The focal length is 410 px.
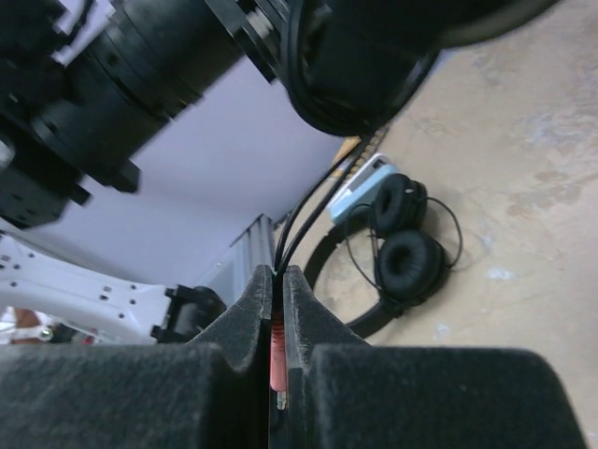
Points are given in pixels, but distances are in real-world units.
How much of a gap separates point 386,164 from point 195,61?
367 millimetres

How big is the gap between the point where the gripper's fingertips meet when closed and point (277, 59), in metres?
0.095

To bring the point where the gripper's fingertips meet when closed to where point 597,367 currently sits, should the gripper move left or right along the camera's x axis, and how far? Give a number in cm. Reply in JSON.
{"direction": "right", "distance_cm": 19.8}

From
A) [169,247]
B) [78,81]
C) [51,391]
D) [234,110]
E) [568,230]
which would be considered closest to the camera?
[51,391]

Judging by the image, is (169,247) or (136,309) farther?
(169,247)

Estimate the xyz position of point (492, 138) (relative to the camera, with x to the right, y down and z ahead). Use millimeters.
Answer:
(201, -89, 429)

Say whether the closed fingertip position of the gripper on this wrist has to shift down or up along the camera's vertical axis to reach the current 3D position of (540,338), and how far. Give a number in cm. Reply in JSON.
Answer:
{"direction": "down", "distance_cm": 6.4}

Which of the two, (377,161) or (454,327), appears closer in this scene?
(454,327)

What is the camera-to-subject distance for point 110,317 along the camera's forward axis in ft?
1.366

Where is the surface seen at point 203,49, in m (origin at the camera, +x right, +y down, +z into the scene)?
(-0.045, -0.082, 0.190)

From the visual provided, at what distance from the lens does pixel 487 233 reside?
0.375 m

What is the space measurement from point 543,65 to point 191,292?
44.7 cm

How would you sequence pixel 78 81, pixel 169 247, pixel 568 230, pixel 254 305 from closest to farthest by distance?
pixel 254 305 < pixel 78 81 < pixel 568 230 < pixel 169 247

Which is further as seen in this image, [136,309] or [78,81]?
[136,309]

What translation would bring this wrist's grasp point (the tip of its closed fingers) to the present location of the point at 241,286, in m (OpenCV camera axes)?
(-0.088, 0.086, 0.522)

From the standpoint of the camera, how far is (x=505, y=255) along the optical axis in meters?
0.350

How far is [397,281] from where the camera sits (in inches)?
14.89

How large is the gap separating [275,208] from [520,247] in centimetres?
47.0

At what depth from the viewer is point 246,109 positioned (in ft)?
2.069

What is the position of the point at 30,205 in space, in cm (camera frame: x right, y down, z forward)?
(-16.3, -1.2, 23.7)

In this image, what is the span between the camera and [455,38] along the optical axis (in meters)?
0.091

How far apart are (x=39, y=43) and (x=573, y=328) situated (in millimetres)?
357

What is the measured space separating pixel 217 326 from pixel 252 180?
0.630m

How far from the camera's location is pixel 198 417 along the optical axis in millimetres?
31

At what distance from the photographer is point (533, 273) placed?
32.4cm

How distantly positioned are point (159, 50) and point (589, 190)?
1.078ft

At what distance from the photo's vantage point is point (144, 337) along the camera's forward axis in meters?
0.420
